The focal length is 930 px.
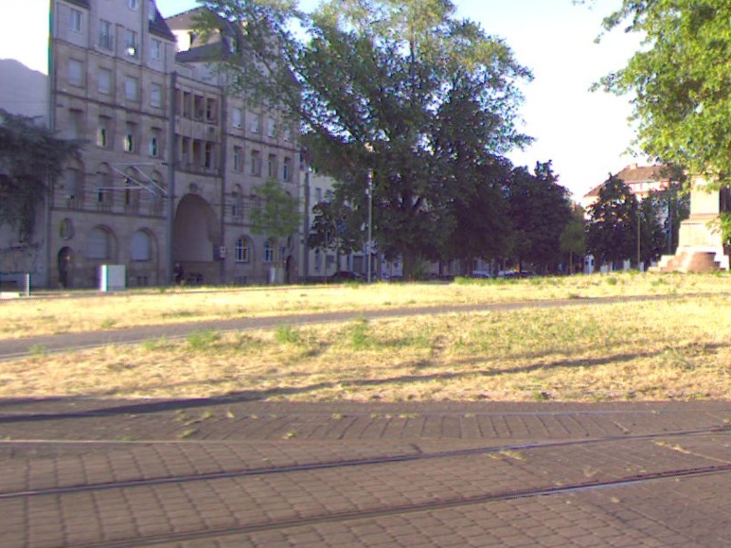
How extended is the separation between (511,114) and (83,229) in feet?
110

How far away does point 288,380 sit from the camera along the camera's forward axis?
10937mm

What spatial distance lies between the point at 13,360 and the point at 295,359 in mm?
3584

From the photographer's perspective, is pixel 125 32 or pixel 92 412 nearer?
pixel 92 412

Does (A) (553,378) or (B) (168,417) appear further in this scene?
(A) (553,378)

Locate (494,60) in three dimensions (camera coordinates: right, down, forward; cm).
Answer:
(890, -1419, 6389)

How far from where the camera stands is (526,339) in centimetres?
1377

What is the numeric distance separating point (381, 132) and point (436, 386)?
164 ft

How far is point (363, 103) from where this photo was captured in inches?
2396

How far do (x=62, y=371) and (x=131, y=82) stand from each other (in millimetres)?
71515

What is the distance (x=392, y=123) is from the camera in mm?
63210

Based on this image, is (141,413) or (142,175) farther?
(142,175)

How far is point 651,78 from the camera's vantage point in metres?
18.1

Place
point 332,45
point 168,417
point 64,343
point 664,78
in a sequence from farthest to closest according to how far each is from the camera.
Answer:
1. point 332,45
2. point 664,78
3. point 64,343
4. point 168,417

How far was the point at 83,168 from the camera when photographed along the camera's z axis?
248 feet

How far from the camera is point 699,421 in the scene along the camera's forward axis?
27.0ft

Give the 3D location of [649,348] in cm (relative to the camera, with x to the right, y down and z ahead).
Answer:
(390, 101, 1245)

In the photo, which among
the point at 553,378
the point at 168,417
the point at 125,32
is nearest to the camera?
the point at 168,417

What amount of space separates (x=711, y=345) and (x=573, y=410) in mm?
4444

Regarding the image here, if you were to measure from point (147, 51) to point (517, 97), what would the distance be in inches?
1324

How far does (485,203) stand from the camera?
67.7 meters

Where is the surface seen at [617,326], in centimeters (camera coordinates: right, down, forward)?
(418, 84, 1513)

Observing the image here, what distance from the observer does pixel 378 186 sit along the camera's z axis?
61287mm
